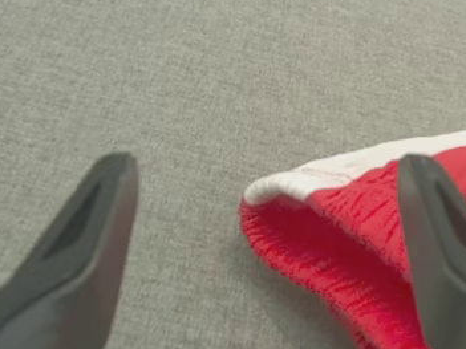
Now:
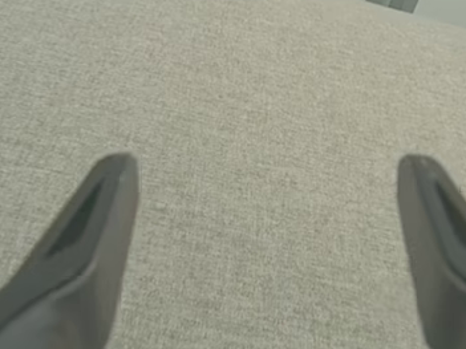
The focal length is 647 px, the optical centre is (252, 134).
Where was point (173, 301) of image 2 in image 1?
out of view
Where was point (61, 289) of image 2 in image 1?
on the gripper
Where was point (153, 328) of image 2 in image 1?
out of view
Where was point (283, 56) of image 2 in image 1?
[364, 63]
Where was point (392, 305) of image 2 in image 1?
out of view
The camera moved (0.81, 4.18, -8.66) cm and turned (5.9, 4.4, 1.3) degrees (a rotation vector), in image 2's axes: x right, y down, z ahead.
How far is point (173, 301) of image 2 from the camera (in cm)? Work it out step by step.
In image 1: out of view, so can't triangulate
Estimated depth: about 21.6 cm
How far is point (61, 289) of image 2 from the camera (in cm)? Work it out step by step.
In image 1: it moves with the camera, so can't triangulate
Estimated depth: about 7.9 cm
